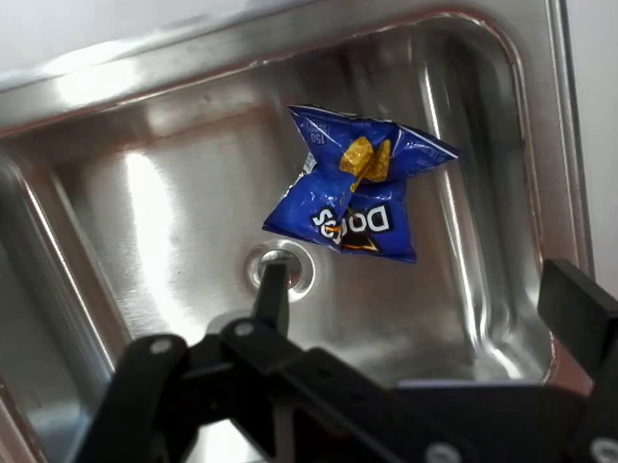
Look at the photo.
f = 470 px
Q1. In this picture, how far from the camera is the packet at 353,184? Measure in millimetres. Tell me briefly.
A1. In camera coordinates, the packet at 353,184 has a depth of 360 mm.

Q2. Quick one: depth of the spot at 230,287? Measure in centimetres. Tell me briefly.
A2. The spot at 230,287 sits 44.1 cm from the camera.

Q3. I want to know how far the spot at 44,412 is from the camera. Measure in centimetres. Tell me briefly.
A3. The distance between the lens and the spot at 44,412 is 39.4 cm.

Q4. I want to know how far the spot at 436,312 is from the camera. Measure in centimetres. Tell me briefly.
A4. Along the camera's viewing axis, the spot at 436,312 is 44.3 cm out.

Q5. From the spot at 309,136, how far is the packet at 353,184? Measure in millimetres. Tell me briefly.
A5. Measured in 3D, the distance from the spot at 309,136 to the packet at 353,184 is 50 mm.

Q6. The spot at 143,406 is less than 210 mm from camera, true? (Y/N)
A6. Y

